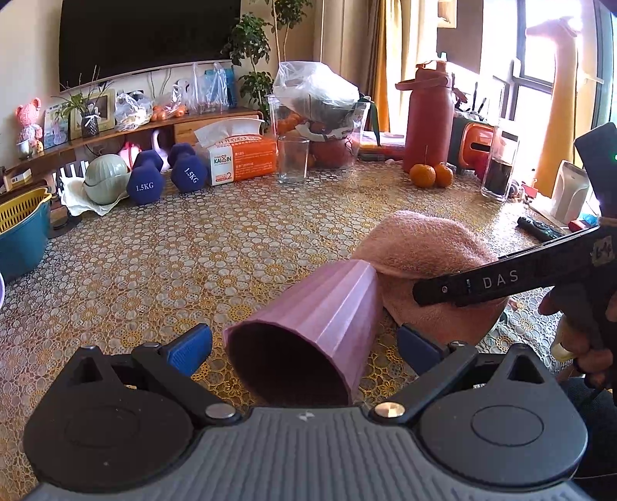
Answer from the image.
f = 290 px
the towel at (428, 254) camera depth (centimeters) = 18.9
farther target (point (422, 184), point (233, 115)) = point (233, 115)
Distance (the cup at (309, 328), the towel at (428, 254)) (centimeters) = 11.4
